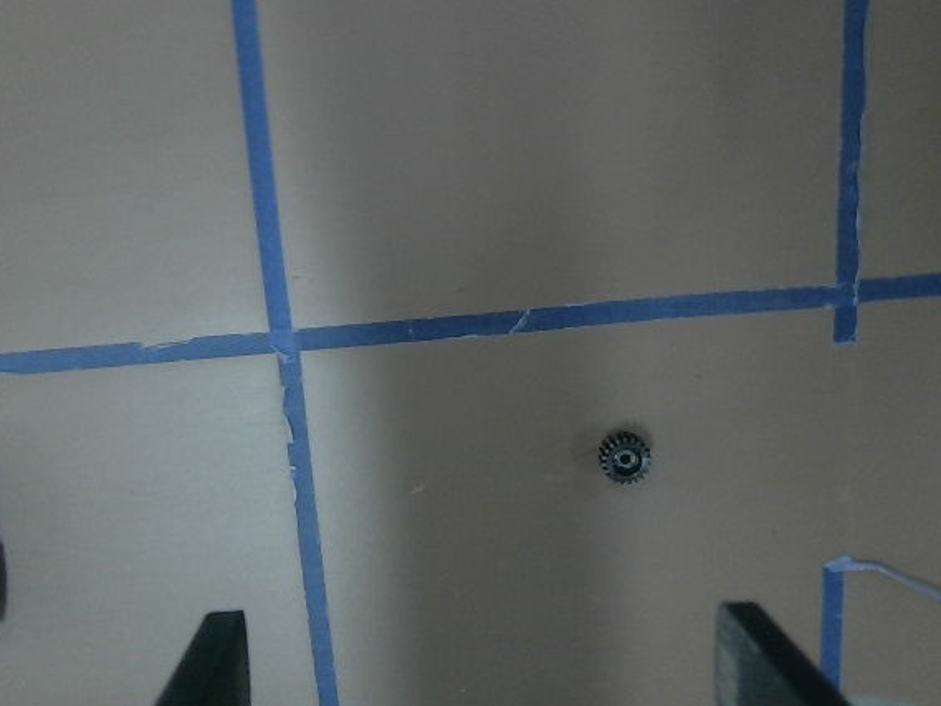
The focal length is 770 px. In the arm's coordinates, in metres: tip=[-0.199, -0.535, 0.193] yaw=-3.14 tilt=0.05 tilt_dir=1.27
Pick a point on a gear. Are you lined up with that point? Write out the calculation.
Gear: pixel (622, 452)
Going straight down, the gripper lands at: (452, 413)
Error right in the picture ≈ 0.074 m
Error up in the picture ≈ -0.017 m
Picture right, in the arm's axes = (cos(yaw), sin(yaw)) = (cos(-3.14), sin(-3.14)) = (-1.000, -0.002)
Picture up, in the arm's axes = (-sin(yaw), cos(yaw)) = (0.002, -1.000)
Move = error right * picture right + error up * picture up = 0.074 * (-1.000, -0.002) + (-0.017) * (0.002, -1.000) = (-0.074, 0.017) m
New position = tip + move = (-0.199, -0.535) + (-0.074, 0.017) = (-0.273, -0.518) m
Distance to move = sqrt((-0.074)^2 + 0.017^2) = 0.076 m
Lined up (within 0.02 m)? 0.076 >= 0.02, so no
